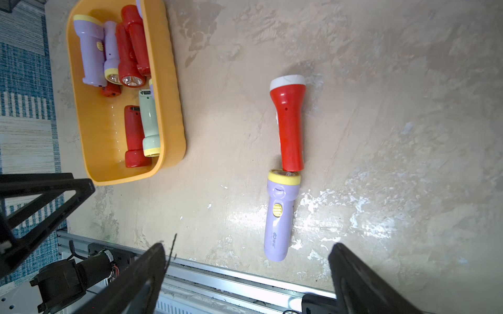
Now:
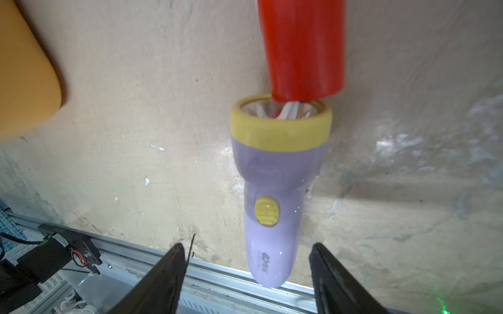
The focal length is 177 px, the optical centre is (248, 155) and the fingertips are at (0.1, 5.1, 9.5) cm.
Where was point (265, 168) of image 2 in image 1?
[278, 190]
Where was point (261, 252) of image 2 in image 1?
[273, 232]
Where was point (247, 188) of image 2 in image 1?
[271, 199]
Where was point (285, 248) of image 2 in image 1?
[284, 231]
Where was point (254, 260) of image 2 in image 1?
[269, 240]
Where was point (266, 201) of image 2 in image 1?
[277, 204]
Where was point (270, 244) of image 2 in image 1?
[277, 227]
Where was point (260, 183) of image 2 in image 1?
[276, 196]
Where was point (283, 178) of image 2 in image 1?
[285, 195]
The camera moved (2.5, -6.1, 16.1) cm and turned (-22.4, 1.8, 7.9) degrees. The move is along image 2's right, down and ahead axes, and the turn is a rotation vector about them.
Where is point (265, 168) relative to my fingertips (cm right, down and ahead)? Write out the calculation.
Match in image 1: (278, 190)
Lens distortion: small, but non-square pixels can throw off triangulation
Depth ≈ 7.6 cm
Right of the camera = (x - centre x) · depth / focal length = (265 - 248) · 7.6 / 177 = 0.7 cm
Down from the camera = (y - centre y) · depth / focal length = (168 - 155) · 7.6 / 177 = 0.6 cm
Offset = (right, down, depth) - fingertips = (0.7, 0.6, 7.6) - (0.1, 5.1, 9.5) = (0.6, -4.5, -1.9) cm
Between the fingers? no
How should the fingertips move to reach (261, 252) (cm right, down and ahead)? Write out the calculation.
Match in image 1: (273, 232)
Lens distortion: small
With the camera's turn undone = (273, 232) rotated by (22.4, -1.8, -7.9) degrees = (270, 155)
Disparity in y = 155 - 252 = -97 px
Pixels from centre = 155 - 155 = 0 px
Depth = (focal length · move down - pixels from centre · move ahead) / disparity = (177 · (-6.1) - 0 · 16.1) / (-97) = (-1079.7 - 0) / (-97) = -1079.7 / (-97) = 11.1 cm
Right of the camera ≈ 0.8 cm
Down from the camera ≈ 5.7 cm
Offset = (right, down, depth) - fingertips = (0.8, 5.7, 11.1) - (0.1, 5.1, 9.5) = (0.7, 0.6, 1.6) cm
Between the fingers? maybe
